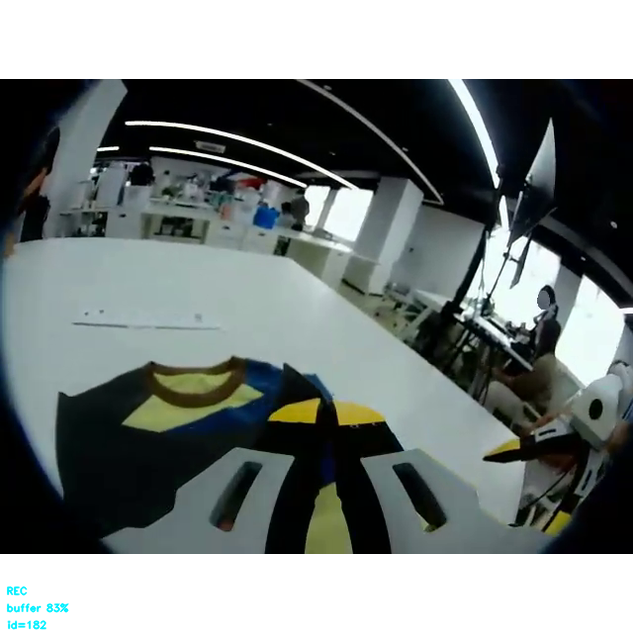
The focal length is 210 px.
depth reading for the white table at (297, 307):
1.7ft
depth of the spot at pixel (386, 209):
12.3ft
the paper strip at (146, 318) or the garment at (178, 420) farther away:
The paper strip
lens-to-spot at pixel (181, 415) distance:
0.5ft
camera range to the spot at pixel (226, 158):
13.5ft
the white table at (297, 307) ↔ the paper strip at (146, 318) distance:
1.2ft
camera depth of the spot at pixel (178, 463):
0.4ft
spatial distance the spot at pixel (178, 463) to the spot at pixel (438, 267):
15.3ft
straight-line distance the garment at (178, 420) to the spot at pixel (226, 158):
20.9ft
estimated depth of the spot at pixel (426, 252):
13.4ft
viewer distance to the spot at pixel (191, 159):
12.3ft
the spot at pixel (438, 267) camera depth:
12.8ft
